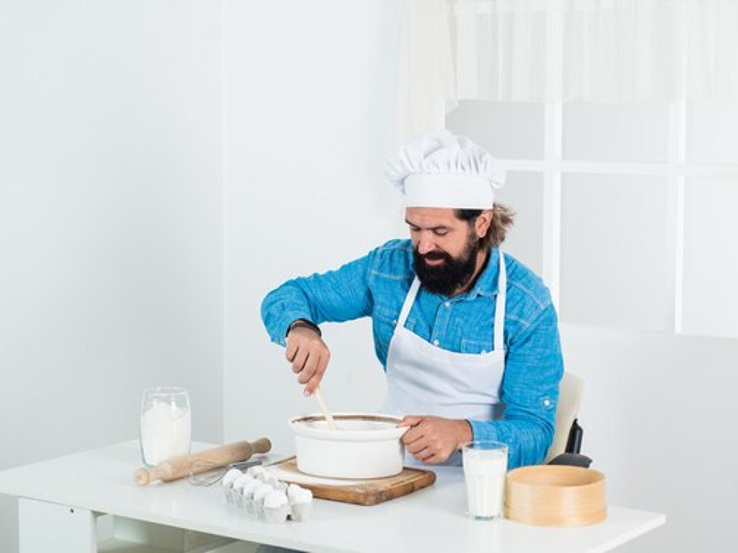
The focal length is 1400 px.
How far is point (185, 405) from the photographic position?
2.80 meters

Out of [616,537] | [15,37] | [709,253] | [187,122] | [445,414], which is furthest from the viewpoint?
[709,253]

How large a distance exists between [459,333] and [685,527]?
4.15ft

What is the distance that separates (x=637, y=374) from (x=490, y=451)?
1.66 meters

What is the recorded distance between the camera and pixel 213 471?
9.23 ft

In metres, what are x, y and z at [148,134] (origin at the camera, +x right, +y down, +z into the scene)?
(-0.70, -0.45, 4.46)

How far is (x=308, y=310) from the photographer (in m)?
3.31

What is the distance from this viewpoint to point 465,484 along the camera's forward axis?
8.34 ft

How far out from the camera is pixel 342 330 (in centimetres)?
461

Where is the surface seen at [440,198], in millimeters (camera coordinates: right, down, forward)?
(160, -173, 3115)

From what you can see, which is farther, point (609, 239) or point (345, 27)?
point (609, 239)

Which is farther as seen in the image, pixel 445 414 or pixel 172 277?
pixel 172 277

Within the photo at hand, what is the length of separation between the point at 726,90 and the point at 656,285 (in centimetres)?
238

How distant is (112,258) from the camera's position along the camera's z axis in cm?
432

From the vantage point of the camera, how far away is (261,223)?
15.5 feet

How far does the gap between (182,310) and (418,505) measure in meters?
2.23

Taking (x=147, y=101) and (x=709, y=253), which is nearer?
(x=147, y=101)

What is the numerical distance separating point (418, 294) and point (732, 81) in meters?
1.18

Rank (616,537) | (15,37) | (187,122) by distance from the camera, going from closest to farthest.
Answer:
(616,537) → (15,37) → (187,122)

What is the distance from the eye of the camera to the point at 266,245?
4.73 metres

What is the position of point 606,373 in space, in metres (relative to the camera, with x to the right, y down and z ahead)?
(0.70, 0.28, 4.08)

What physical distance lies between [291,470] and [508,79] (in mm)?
1807

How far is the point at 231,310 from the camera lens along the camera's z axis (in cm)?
482
